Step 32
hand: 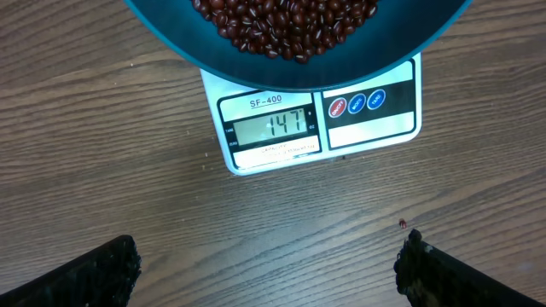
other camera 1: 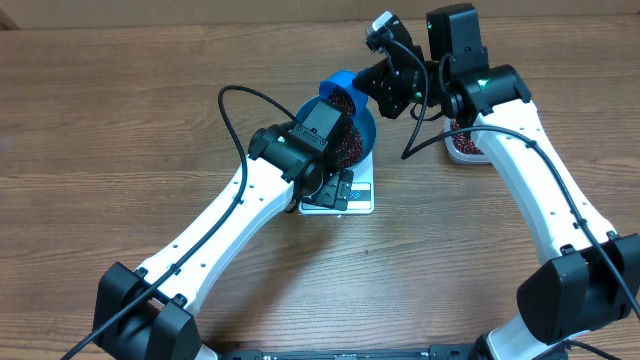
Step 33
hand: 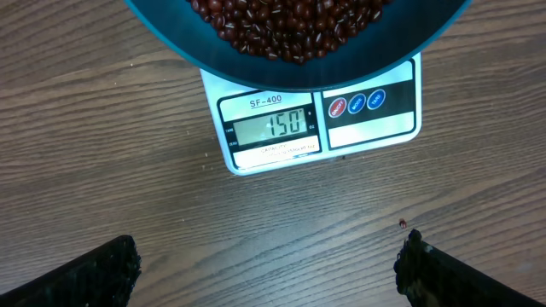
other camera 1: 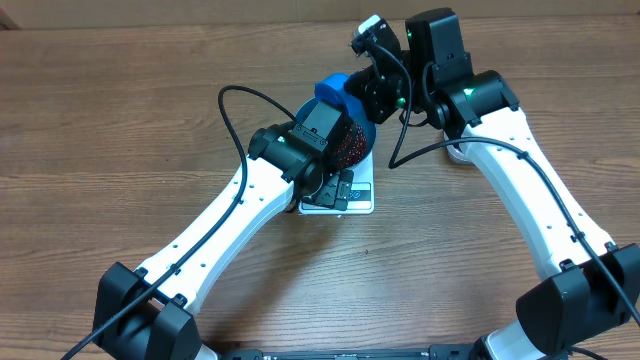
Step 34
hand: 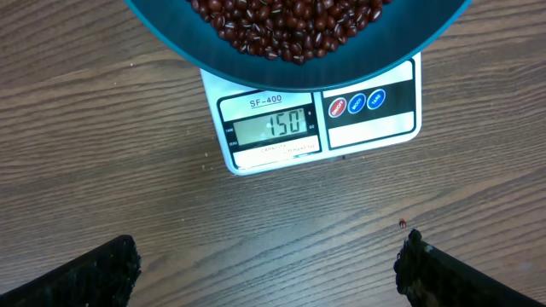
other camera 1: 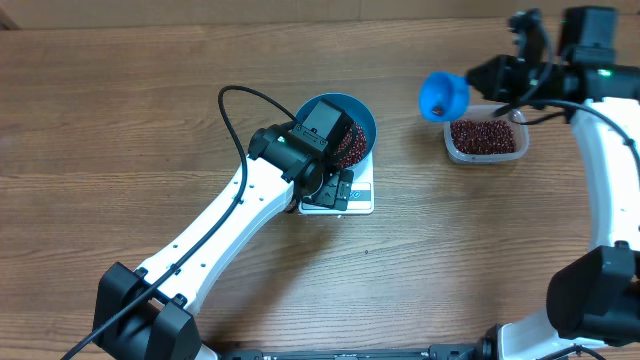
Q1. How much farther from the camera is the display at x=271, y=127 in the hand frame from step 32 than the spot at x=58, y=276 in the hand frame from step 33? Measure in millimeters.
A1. 141

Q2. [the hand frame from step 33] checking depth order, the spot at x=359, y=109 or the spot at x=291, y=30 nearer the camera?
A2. spot at x=291, y=30

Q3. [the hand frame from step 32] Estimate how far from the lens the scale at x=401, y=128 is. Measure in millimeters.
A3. 211

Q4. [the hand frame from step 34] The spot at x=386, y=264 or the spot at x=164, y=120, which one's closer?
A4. spot at x=164, y=120

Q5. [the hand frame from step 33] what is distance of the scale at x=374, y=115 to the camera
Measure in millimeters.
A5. 207

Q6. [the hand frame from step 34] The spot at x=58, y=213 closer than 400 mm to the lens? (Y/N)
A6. Y

